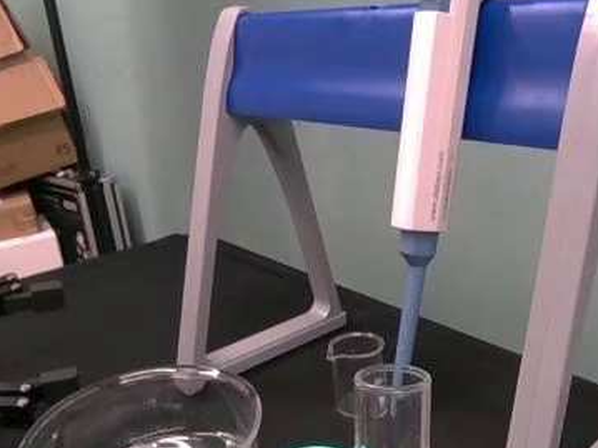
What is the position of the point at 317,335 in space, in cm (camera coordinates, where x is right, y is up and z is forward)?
(1.7, -9.9, 57.4)

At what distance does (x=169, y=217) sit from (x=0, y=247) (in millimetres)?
435

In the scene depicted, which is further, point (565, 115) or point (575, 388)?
point (575, 388)

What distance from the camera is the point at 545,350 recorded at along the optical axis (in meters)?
0.283

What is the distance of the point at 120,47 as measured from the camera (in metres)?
1.577

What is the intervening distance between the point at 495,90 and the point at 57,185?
166.6 centimetres

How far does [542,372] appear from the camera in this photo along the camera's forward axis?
28.3cm

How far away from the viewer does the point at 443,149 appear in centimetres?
30.8

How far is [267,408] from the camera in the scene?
0.480m

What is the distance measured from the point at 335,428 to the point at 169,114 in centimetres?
114.5

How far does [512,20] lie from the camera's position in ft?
0.996

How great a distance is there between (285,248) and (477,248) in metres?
0.464

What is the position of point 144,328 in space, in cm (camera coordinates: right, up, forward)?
(-14.6, -10.1, 63.1)

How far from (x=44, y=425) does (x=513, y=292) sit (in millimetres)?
692

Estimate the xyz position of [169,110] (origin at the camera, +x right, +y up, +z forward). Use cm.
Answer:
(-28.1, 24.6, 147.7)

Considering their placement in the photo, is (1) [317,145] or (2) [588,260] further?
(1) [317,145]

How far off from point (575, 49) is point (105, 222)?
1.159m

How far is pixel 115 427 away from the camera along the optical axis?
296 mm

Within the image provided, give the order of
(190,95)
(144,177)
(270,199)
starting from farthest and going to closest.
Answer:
1. (144,177)
2. (190,95)
3. (270,199)

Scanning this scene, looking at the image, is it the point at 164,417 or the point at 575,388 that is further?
the point at 575,388

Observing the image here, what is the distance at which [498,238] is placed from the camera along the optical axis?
842 mm

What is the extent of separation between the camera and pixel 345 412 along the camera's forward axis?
46.1 cm

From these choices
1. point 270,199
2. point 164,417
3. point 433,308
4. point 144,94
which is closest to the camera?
point 164,417
